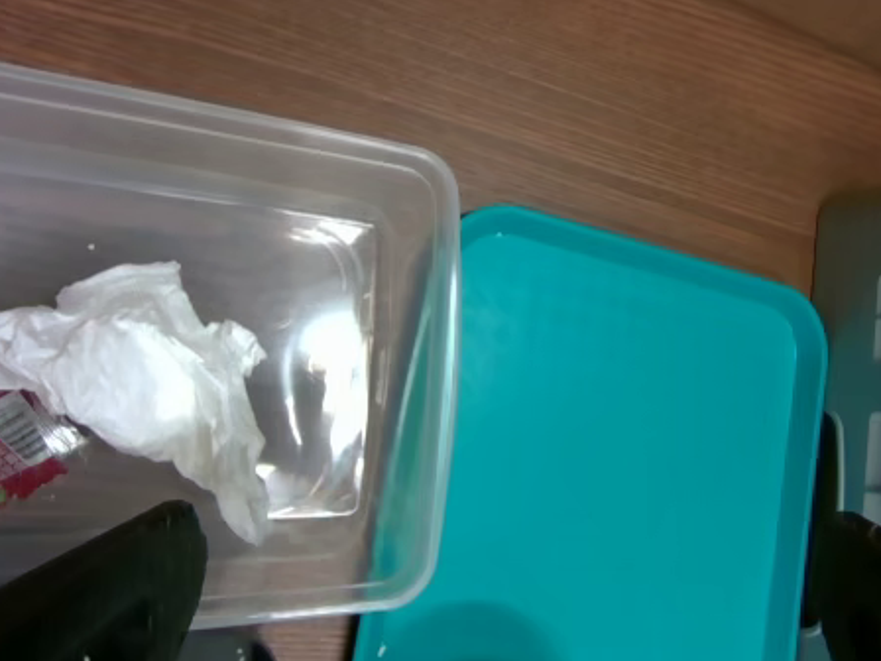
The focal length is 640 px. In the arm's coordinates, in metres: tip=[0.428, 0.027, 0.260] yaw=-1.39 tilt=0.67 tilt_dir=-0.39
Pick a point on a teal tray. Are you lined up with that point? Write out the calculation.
Teal tray: at (630, 516)
Where the gripper would land, going straight down: (310, 415)
Offset right in the picture ≈ 0.198 m
Offset up in the picture ≈ -0.067 m
Picture right, in the arm's axes = (cos(yaw), sin(yaw)) = (cos(-1.39), sin(-1.39)) = (0.180, -0.984)
Picture up, in the arm's axes = (-sin(yaw), cos(yaw)) = (0.984, 0.180)
Move = offset right × picture right + offset up × picture up = 0.198 × (0.180, -0.984) + (-0.067) × (0.984, 0.180) = (-0.030, -0.207) m
Target = tip + move = (0.428, 0.027) + (-0.030, -0.207) = (0.398, -0.180) m
Distance to move = √((-0.030)² + (-0.207)²) = 0.209 m
Lined up (within 0.02 m)? 0.209 ≥ 0.02, so no
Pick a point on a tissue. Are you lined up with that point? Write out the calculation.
Tissue: at (118, 357)
Where the gripper would land, going straight down: (310, 415)
Offset right in the picture ≈ -0.082 m
Offset up in the picture ≈ 0.028 m
Picture right, in the arm's axes = (cos(yaw), sin(yaw)) = (cos(-1.39), sin(-1.39)) = (0.180, -0.984)
Picture up, in the arm's axes = (-sin(yaw), cos(yaw)) = (0.984, 0.180)
Move = offset right × picture right + offset up × picture up = -0.082 × (0.180, -0.984) + 0.028 × (0.984, 0.180) = (0.013, 0.086) m
Target = tip + move = (0.428, 0.027) + (0.013, 0.086) = (0.441, 0.113) m
Distance to move = √(0.013² + 0.086²) = 0.087 m
Lined up (within 0.02 m)? 0.087 ≥ 0.02, so no
